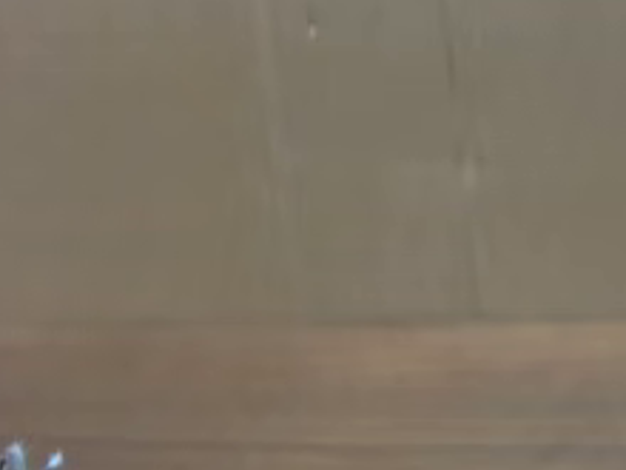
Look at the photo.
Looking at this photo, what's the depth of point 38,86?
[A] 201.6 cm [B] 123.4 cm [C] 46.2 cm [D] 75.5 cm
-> [D] 75.5 cm
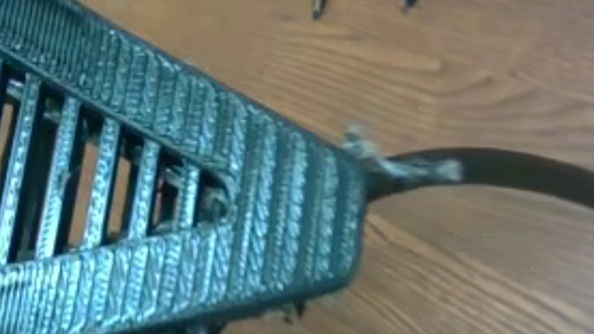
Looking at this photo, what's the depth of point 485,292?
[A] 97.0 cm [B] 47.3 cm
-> [B] 47.3 cm
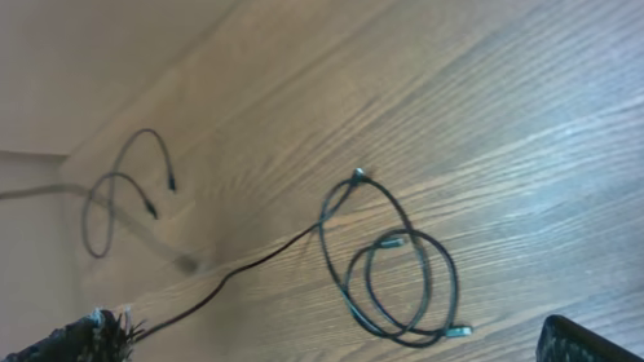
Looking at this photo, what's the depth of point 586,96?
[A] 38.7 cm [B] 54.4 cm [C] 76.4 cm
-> [A] 38.7 cm
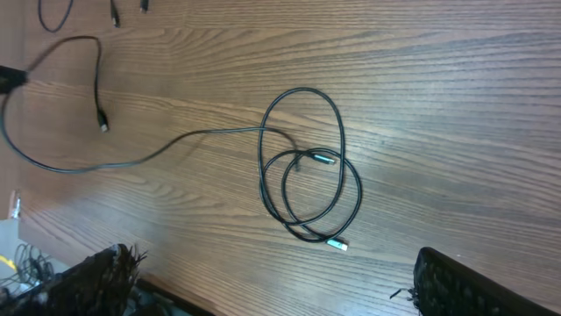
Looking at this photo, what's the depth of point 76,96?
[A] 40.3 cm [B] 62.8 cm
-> [B] 62.8 cm
